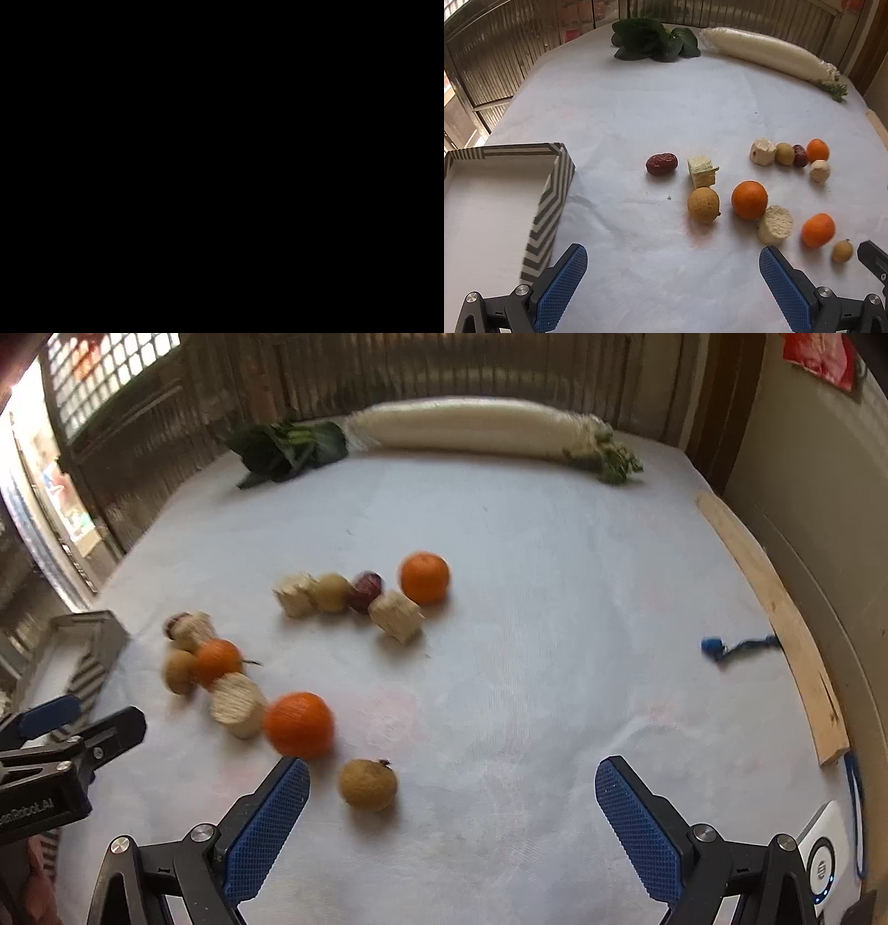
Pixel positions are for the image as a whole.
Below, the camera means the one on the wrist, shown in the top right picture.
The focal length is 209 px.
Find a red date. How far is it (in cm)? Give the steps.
Position in the image: (661, 164)
Endpoints: (646, 167), (677, 162)
Span in the image = √((677 − 646)² + (167 − 162)²) = 31 px
Real span ≈ 2.9 cm
Distance = focal length × real span / span in the image = 209 × 2.9 / 31 = 19.6 cm
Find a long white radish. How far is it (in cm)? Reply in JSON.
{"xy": [764, 53], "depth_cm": 31.2}
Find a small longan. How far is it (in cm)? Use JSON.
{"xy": [842, 252], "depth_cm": 14.2}
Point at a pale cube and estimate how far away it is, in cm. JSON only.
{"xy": [702, 171], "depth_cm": 16.5}
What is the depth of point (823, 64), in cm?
29.3
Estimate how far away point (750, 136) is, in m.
0.228
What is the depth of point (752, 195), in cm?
15.5
